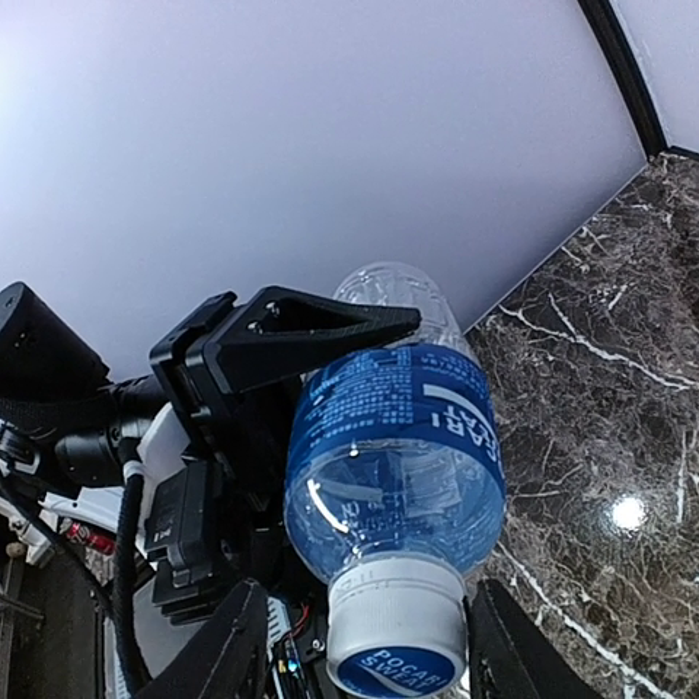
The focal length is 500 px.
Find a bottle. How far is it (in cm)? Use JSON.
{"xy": [396, 479], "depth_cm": 12.1}
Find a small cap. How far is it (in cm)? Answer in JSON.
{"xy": [396, 644], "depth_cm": 8.3}
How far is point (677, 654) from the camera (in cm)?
28.2
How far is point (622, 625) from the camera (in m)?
0.326
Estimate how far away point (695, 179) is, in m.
0.532
